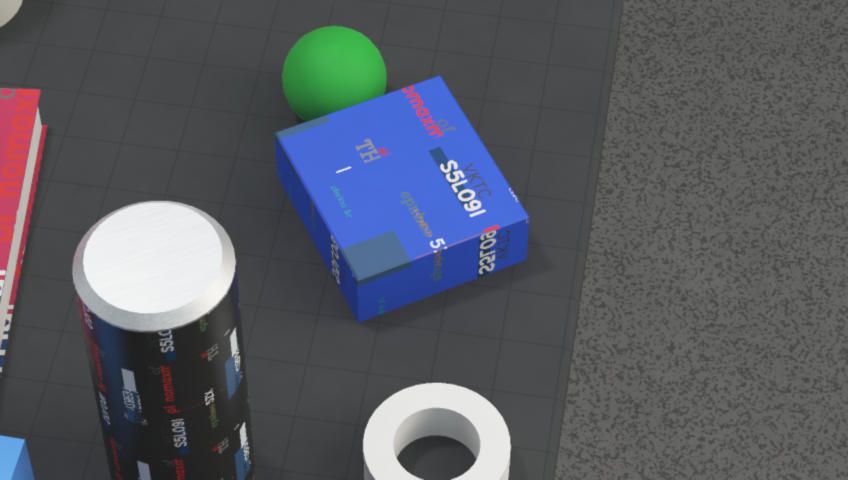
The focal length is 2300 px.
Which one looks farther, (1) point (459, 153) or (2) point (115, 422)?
(1) point (459, 153)

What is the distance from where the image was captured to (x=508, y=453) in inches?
32.99

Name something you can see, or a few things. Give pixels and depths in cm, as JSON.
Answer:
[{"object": "box", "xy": [401, 197], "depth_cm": 89.7}, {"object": "ball", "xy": [332, 72], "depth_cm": 92.3}]

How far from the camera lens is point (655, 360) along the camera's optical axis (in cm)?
170.0

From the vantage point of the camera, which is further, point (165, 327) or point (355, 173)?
point (355, 173)

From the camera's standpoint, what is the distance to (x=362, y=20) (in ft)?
3.26

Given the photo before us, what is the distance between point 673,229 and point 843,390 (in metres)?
0.19

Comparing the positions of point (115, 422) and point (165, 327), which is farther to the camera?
point (115, 422)

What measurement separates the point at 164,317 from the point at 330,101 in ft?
0.70

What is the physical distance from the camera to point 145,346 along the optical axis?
74.1 cm

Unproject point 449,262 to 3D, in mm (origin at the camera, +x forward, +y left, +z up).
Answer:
(892, -10, -9)

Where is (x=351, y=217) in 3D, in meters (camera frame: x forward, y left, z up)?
(0.891, 0.028, 0.009)

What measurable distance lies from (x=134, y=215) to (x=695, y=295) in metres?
1.02

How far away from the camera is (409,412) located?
84.8 centimetres

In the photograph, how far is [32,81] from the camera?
0.97m

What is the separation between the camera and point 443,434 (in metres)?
0.86

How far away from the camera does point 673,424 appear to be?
5.465 ft

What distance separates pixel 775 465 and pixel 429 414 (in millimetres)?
836
